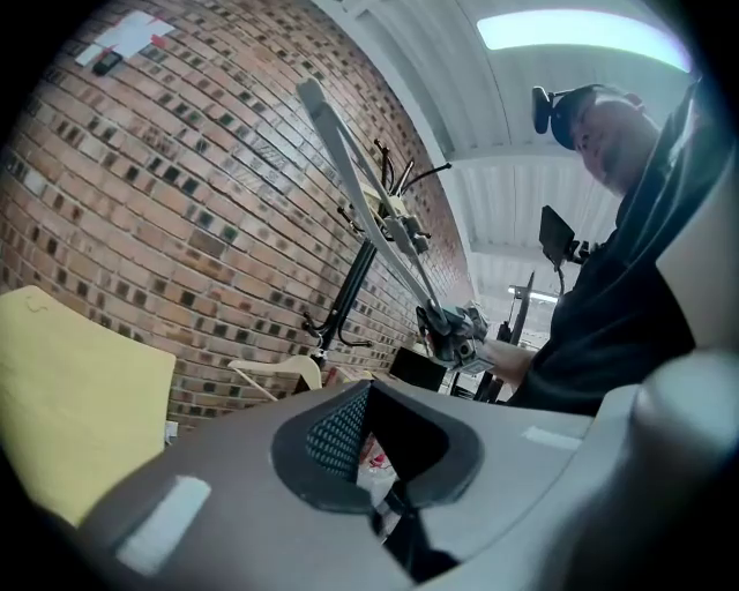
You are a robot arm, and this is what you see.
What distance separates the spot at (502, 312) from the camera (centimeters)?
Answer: 387.7 centimeters
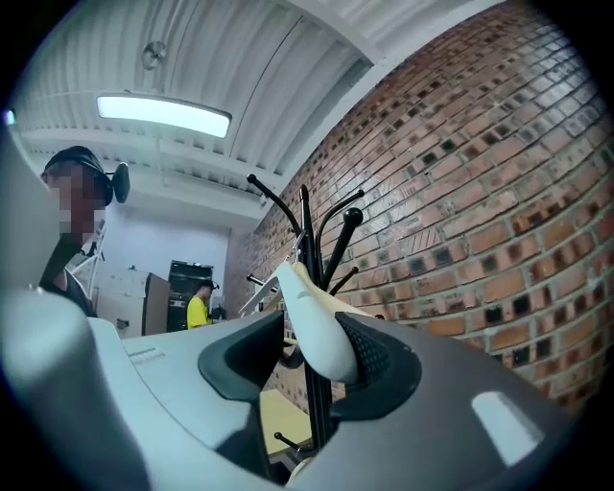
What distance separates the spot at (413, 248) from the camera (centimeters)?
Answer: 38.4 centimeters
